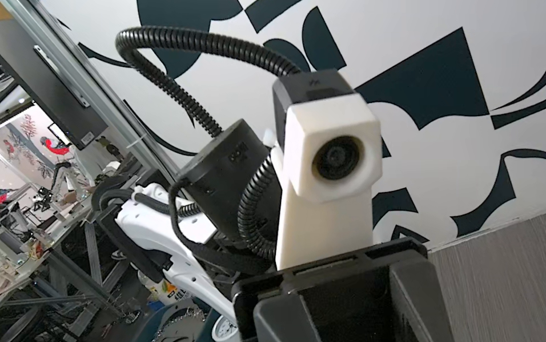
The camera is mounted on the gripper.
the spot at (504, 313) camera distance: 18.4 in
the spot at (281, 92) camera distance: 6.1 in
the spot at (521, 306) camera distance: 18.1 in
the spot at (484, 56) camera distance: 21.7 in
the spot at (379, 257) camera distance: 7.3 in
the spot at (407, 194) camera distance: 27.0 in
